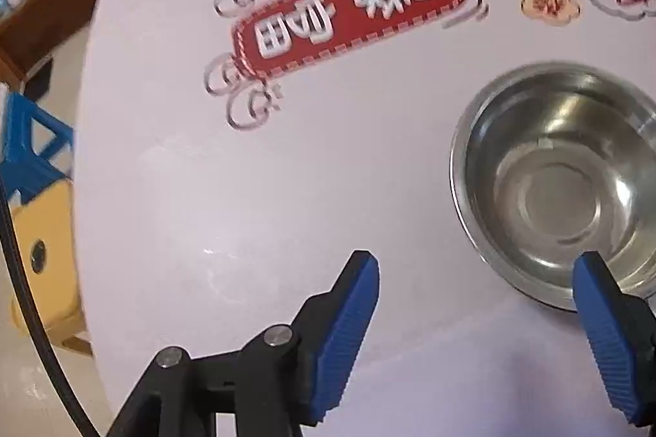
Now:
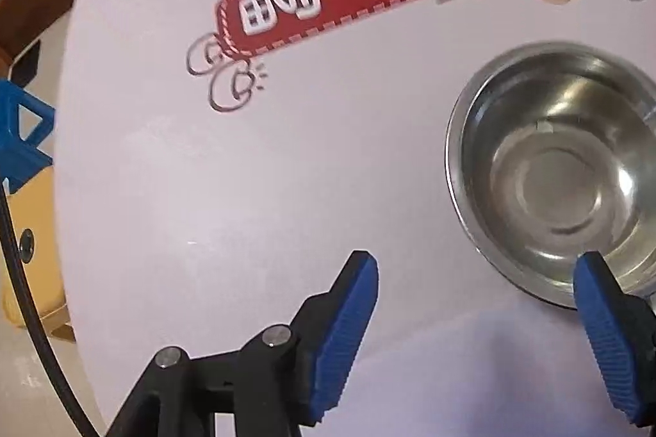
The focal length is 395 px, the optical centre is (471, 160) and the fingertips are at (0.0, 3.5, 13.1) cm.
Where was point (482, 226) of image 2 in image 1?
[486, 236]
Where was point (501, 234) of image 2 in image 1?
[504, 244]
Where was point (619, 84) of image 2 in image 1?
[612, 99]
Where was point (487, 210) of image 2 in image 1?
[491, 221]
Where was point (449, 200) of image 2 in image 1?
[454, 211]
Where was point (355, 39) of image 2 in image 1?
[366, 62]
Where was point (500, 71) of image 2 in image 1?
[502, 90]
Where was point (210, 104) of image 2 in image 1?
[227, 122]
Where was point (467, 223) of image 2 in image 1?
[472, 233]
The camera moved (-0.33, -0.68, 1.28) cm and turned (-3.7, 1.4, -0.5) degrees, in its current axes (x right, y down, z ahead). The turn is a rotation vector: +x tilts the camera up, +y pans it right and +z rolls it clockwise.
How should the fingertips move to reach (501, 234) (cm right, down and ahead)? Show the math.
In image 1: (504, 244)
Lens distortion: small
Corrected for the turn = (504, 244) rotated by (3.7, -1.4, 0.5) degrees = (493, 218)
Disparity in y = 218 − 234 = -16 px
Pixels from centre = 218 − 160 = 58 px
Depth = (focal length × move down − pixels from centre × move ahead) / disparity = (395 × (-0.68) − 58 × 1.28) / (-16) = (-268.6 − 74.24) / (-16) = -342.84 / (-16) = 21.4 cm
Right of the camera = (x − centre x) × depth / focal length = (501 − 471) × 21.4 / 395 = 1.6 cm
Down from the camera = (y − centre y) × depth / focal length = (234 − 160) × 21.4 / 395 = 4.0 cm
From the fingertips = (right, down, depth) − fingertips = (1.6, 4.0, 21.4) − (0.0, 3.5, 13.1) = (1.6, 0.5, 8.3) cm
If I closed now, would that point be between the fingertips? no
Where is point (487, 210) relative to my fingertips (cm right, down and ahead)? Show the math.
In image 1: (491, 221)
Lens distortion: small
Corrected for the turn = (491, 221) rotated by (3.7, -1.4, 0.5) degrees = (481, 195)
Disparity in y = 195 − 210 = -15 px
Pixels from centre = 195 − 160 = 35 px
Depth = (focal length × move down − pixels from centre × move ahead) / disparity = (395 × (-0.68) − 35 × 1.28) / (-15) = (-268.6 − 44.8) / (-15) = -313.4 / (-15) = 20.9 cm
Right of the camera = (x − centre x) × depth / focal length = (487 − 471) × 20.9 / 395 = 0.8 cm
Down from the camera = (y − centre y) × depth / focal length = (210 − 160) × 20.9 / 395 = 2.6 cm
From the fingertips = (right, down, depth) − fingertips = (0.8, 2.6, 20.9) − (0.0, 3.5, 13.1) = (0.8, -0.9, 7.8) cm
If I closed now, would that point be between the fingertips? no
